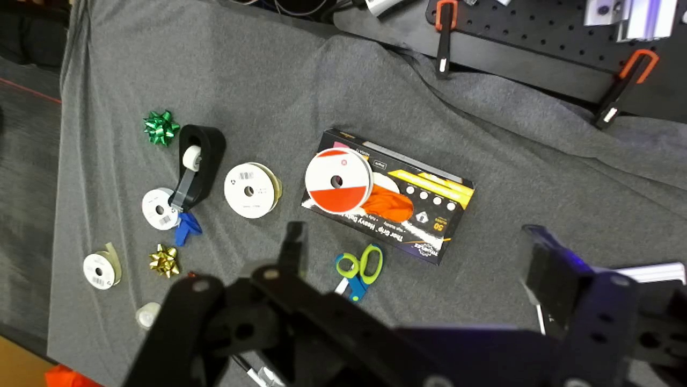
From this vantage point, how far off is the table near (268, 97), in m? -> roughly 0.706 m
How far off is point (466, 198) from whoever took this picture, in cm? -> roughly 58.7 cm
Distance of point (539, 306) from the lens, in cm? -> roughly 63.9 cm
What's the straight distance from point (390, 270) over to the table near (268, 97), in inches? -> roughly 14.9 in
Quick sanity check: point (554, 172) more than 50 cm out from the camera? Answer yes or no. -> yes
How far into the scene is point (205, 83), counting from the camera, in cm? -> roughly 73.7 cm
